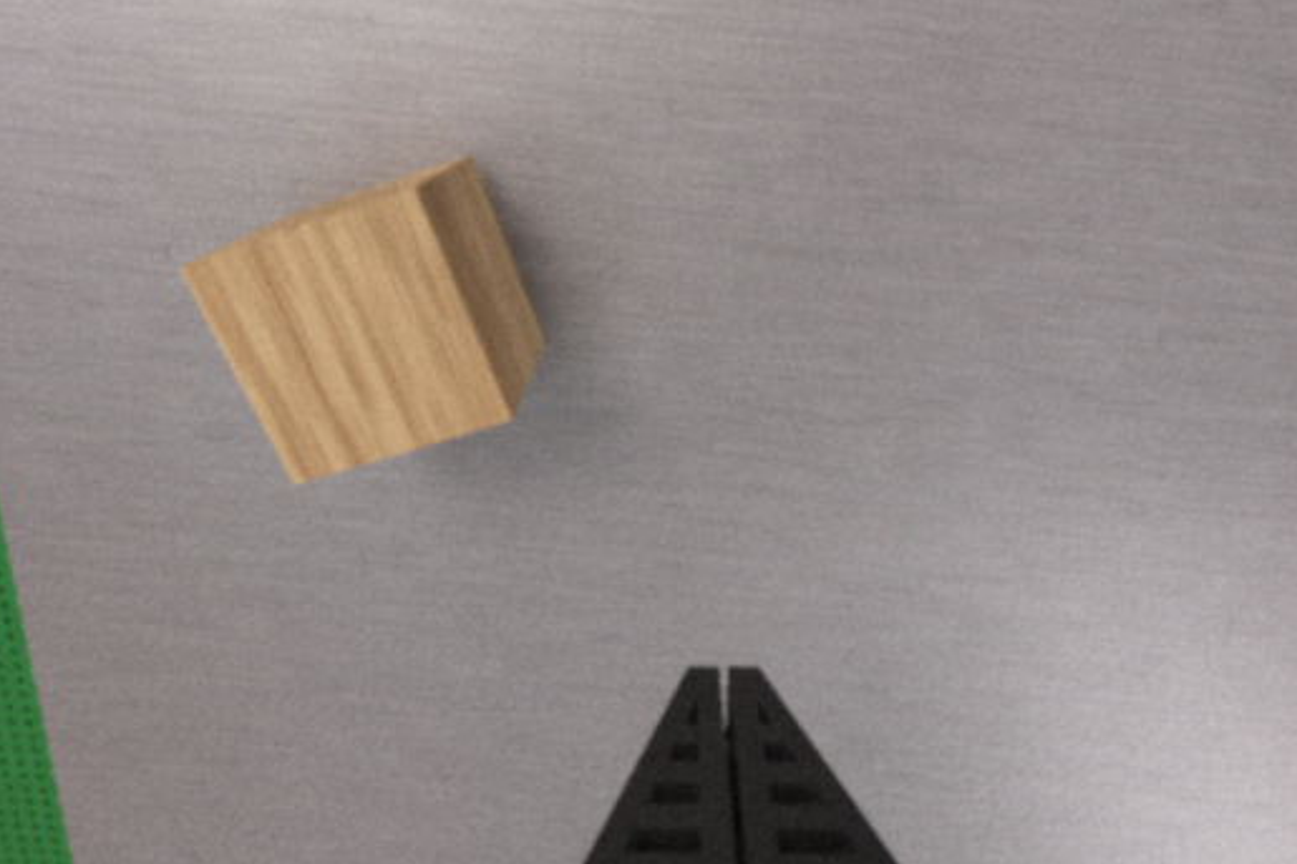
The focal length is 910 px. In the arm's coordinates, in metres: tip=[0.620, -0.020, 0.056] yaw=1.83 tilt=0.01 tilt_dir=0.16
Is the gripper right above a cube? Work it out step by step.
Cube: at (373, 321)
Where the gripper would land: (706, 452)
Offset right in the picture ≈ -0.051 m
Offset up in the picture ≈ 0.039 m
Picture right, in the arm's axes = (cos(yaw), sin(yaw)) = (cos(1.83), sin(1.83)) = (-0.256, 0.967)
Picture up, in the arm's axes = (-sin(yaw), cos(yaw)) = (-0.967, -0.256)
Move = offset right × picture right + offset up × picture up = -0.051 × (-0.256, 0.967) + 0.039 × (-0.967, -0.256) = (-0.025, -0.059) m
Target = tip + move = (0.620, -0.020) + (-0.025, -0.059) = (0.595, -0.079) m
Length of the move = √((-0.025)² + (-0.059)²) = 0.064 m
Lined up (within 0.02 m)? 0.064 ≥ 0.02, so no
